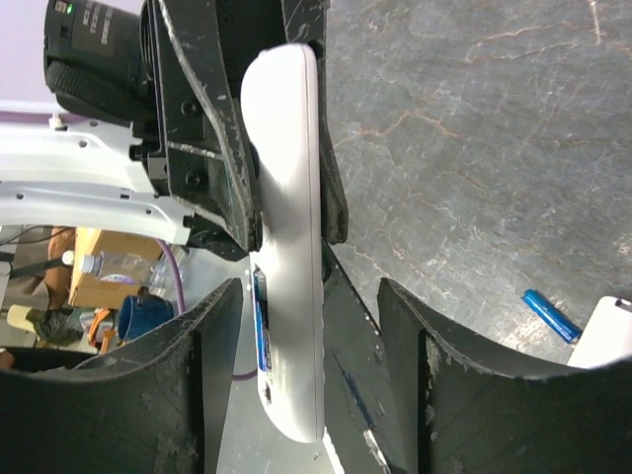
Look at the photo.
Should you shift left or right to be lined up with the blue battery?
Right.
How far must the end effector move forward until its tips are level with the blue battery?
4.5 cm.
